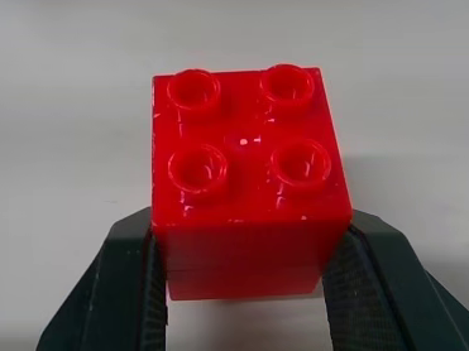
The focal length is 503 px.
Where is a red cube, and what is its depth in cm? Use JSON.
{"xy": [249, 177], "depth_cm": 7.9}
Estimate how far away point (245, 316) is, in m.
0.099
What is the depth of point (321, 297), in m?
0.100
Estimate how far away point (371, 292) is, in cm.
6.8
